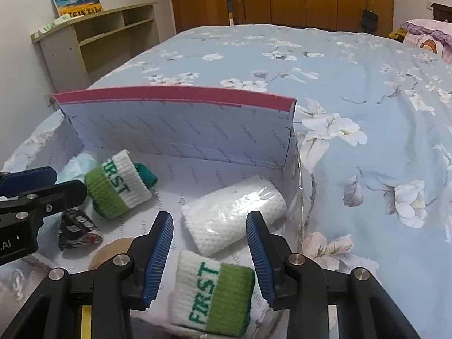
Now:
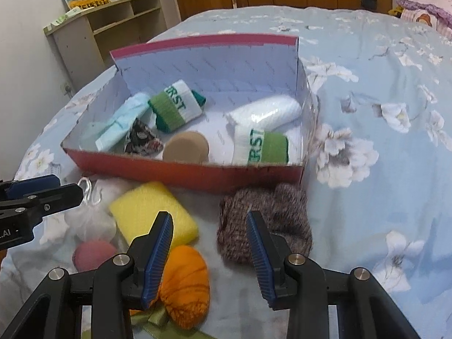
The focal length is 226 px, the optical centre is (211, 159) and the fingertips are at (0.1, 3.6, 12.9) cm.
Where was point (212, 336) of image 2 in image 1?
out of view
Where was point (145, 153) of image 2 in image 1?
[80, 246]
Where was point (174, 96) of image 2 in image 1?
[114, 176]
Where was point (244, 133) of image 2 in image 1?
[192, 263]
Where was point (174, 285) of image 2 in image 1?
out of view
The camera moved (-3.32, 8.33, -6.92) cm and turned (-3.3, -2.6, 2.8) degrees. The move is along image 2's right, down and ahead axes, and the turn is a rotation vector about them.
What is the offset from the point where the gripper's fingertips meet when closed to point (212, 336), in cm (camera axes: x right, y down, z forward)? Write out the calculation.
Match in image 1: out of view, so can't triangulate
Estimated depth ≈ 12.6 cm
Right of the camera ≈ 0.1 cm
Down from the camera ≈ 12.8 cm
From the fingertips = (right, down, depth) - fingertips = (0.1, 12.8, 12.6) - (0.1, 3.6, 12.9) = (0.0, 9.2, -0.3) cm
Would closing now pinch that exact spot? no
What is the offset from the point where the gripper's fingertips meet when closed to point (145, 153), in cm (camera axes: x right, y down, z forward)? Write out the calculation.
Match in image 1: (80, 246)
Lens distortion: too large to triangulate
Estimated depth ≈ 25.1 cm
Right of the camera ≈ -7.6 cm
Down from the camera ≈ -0.8 cm
From the fingertips = (right, down, depth) - fingertips = (-7.6, -0.8, 25.1) - (0.1, 3.6, 12.9) = (-7.7, -4.4, 12.2) cm
Would closing now pinch that exact spot? no
